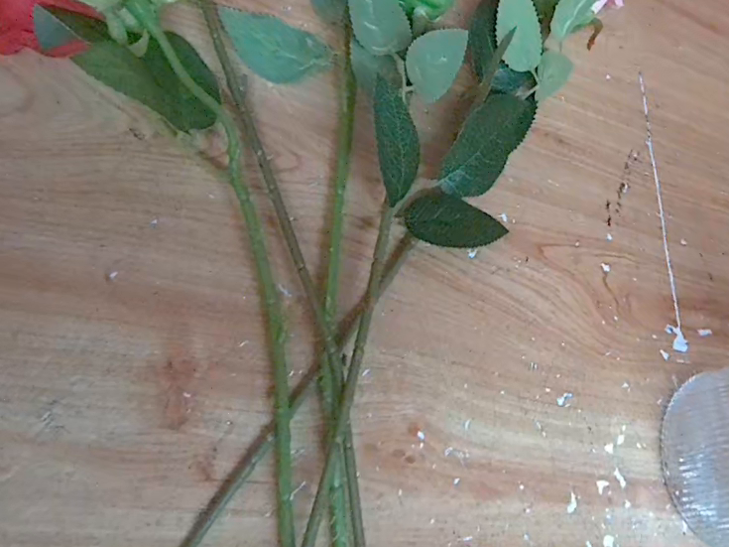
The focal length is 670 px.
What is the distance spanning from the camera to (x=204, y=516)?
0.906 feet

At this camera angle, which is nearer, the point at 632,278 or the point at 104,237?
the point at 104,237

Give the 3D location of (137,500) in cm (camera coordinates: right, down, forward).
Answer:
(-7.2, 7.2, 27.6)

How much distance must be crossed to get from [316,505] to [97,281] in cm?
11.5

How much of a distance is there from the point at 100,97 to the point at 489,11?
7.27 inches

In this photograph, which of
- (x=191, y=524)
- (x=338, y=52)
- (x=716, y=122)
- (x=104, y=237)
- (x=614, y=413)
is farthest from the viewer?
(x=716, y=122)

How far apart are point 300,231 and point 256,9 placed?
0.362 ft

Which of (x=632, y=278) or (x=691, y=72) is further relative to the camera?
(x=691, y=72)

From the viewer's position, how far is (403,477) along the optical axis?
0.970ft

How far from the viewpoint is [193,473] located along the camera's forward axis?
0.924 ft

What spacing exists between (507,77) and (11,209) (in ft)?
0.720

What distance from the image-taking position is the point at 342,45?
1.163 feet

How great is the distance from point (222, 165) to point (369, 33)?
87mm

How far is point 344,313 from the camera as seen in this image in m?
0.312

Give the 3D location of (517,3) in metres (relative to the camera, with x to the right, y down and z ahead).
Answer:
(0.079, -0.134, 0.337)

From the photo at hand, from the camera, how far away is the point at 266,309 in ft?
1.000

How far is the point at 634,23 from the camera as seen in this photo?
420 millimetres

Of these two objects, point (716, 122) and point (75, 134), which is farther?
point (716, 122)

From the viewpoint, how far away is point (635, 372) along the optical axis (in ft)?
1.102

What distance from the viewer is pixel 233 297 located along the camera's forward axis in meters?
0.304

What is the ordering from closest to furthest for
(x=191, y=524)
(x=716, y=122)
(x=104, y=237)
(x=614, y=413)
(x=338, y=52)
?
(x=191, y=524) → (x=104, y=237) → (x=614, y=413) → (x=338, y=52) → (x=716, y=122)

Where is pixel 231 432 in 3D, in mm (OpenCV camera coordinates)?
(-45, 55, 288)

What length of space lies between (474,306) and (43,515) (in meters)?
0.172
